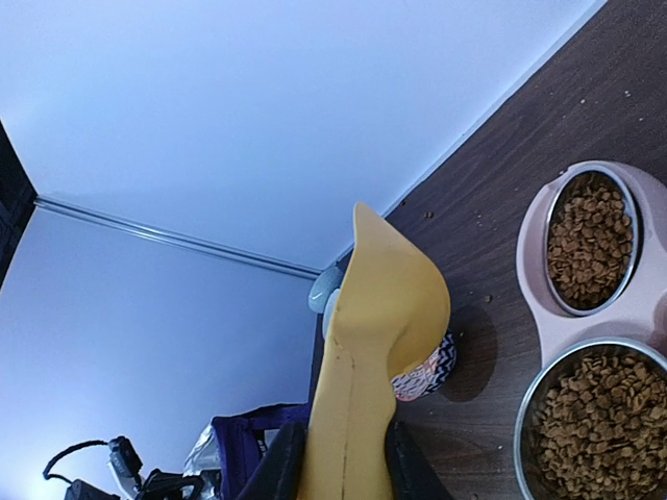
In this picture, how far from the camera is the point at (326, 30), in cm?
40.4

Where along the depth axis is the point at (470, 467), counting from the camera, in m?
0.321

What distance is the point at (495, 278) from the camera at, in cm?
38.3

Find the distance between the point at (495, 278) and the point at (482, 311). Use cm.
4.3

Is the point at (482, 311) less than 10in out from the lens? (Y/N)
N

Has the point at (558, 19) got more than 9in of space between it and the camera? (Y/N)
Y

